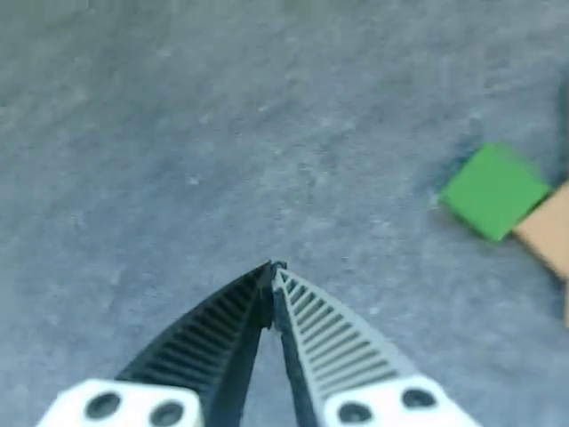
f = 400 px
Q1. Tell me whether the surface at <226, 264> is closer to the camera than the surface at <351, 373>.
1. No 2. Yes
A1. 1

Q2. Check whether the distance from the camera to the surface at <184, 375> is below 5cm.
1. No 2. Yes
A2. 1

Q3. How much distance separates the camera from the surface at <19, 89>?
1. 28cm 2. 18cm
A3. 1

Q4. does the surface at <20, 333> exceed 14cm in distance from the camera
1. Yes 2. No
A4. 1

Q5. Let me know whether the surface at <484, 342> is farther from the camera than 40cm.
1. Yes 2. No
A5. 2

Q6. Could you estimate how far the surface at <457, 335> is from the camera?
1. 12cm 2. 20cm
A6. 2

